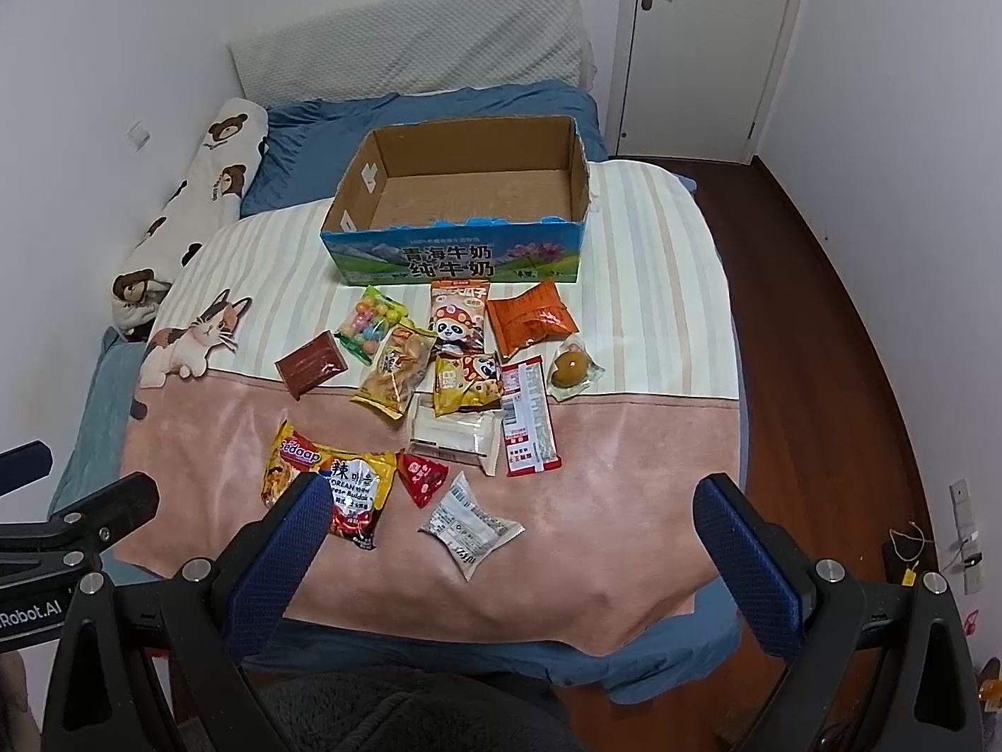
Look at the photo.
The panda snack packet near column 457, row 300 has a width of 6.7 centimeters.
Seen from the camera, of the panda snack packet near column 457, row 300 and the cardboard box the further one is the cardboard box.
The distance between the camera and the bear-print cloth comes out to 101.4 centimeters.
